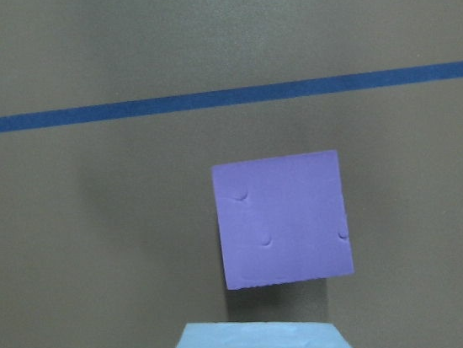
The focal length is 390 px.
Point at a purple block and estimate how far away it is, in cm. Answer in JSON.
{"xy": [283, 226], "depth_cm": 18.6}
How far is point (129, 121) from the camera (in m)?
0.248
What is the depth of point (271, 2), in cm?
24.6
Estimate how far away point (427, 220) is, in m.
0.244
